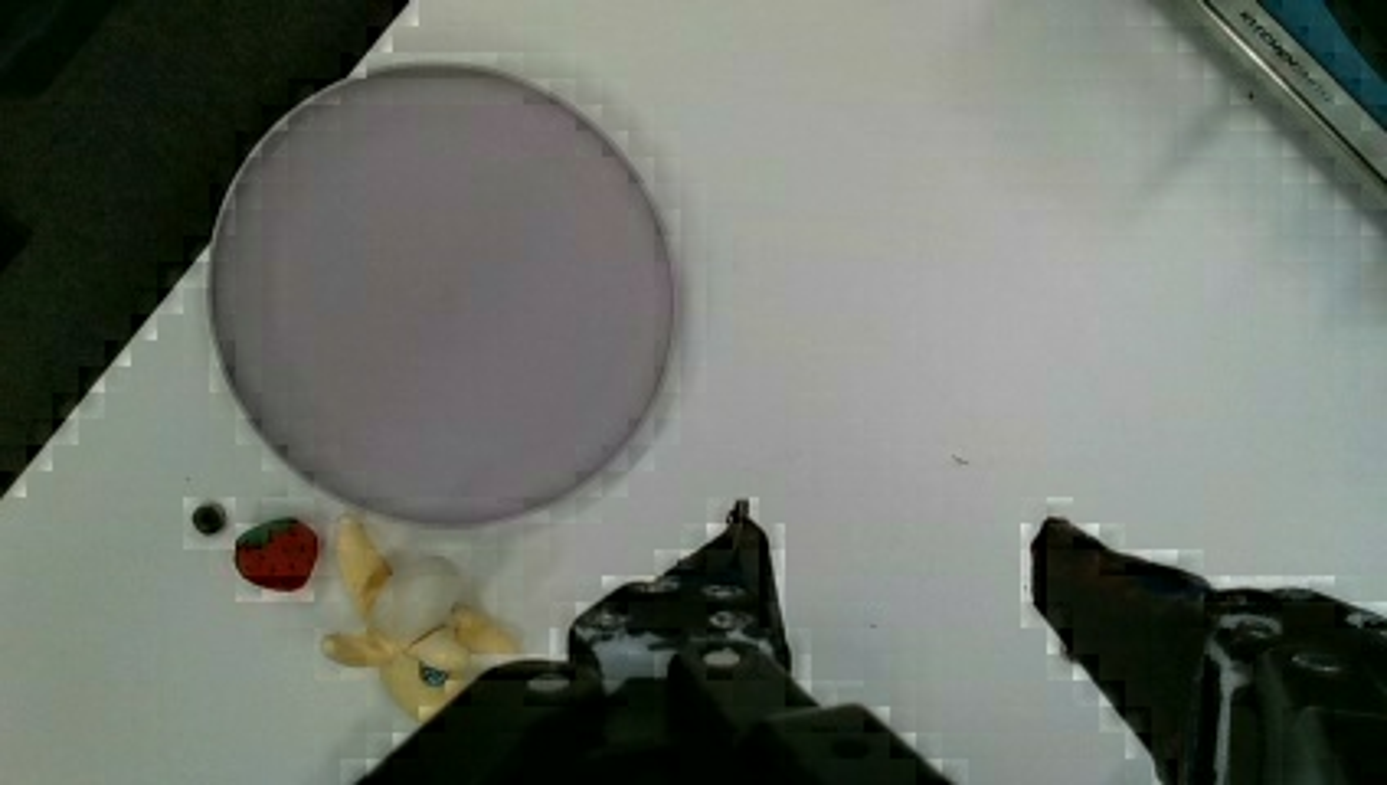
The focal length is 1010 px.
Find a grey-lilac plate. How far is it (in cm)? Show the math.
Pixel: (443, 296)
Edges: (210, 294), (678, 294)
Span in the image = 678 - 210 = 468 px
Real span ≈ 21.8 cm
Distance = focal length × real span / span in the image = 1010 × 21.8 / 468 = 47.0 cm
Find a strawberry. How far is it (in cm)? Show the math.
Pixel: (273, 551)
Edges: (233, 554), (318, 554)
Span in the image = 318 - 233 = 85 px
Real span ≈ 3.9 cm
Distance = focal length × real span / span in the image = 1010 × 3.9 / 85 = 46.3 cm
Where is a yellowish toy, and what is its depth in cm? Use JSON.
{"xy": [410, 629], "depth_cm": 48.1}
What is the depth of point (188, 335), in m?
0.487
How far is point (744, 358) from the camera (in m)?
0.504
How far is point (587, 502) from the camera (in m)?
0.499
